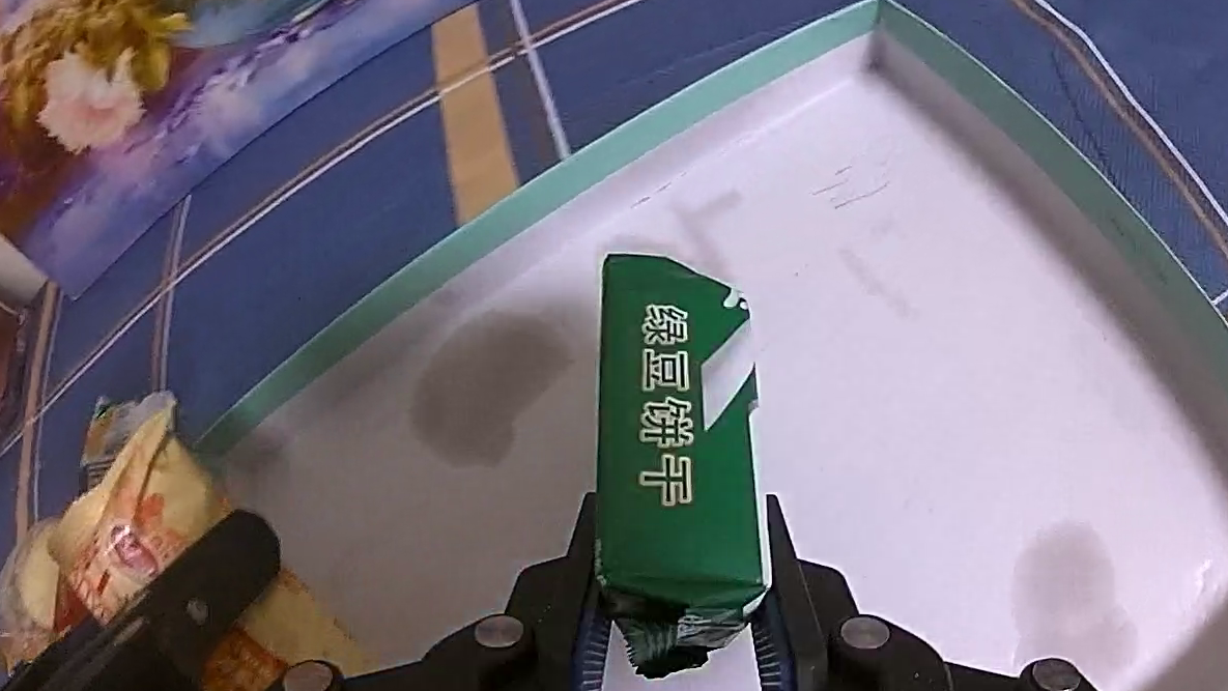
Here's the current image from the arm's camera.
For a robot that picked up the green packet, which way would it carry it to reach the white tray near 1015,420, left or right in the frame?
Right.
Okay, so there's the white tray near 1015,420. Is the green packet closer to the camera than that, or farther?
Closer.
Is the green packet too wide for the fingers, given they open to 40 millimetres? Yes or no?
No.
